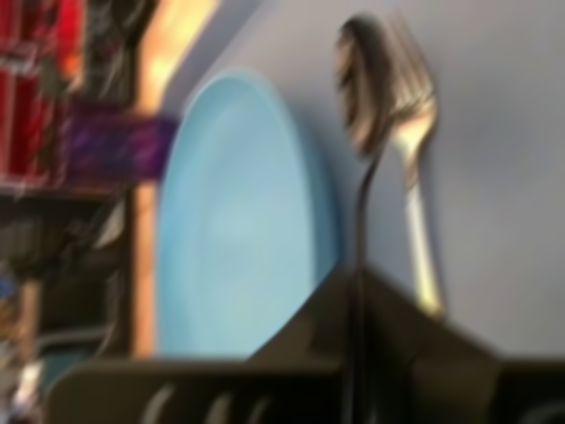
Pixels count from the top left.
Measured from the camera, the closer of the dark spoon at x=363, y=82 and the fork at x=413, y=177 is the dark spoon.
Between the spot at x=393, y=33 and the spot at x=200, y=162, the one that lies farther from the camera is the spot at x=200, y=162.
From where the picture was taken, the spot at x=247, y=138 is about 27.8 cm away.
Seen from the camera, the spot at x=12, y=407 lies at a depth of 208.8 cm.
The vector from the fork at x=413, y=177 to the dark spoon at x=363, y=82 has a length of 5.9 cm.
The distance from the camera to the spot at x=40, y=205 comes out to 378.9 cm.
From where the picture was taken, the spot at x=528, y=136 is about 12.0 cm away.
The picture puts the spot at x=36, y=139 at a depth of 385.5 cm.
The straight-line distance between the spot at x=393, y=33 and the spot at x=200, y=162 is 20.7 cm.
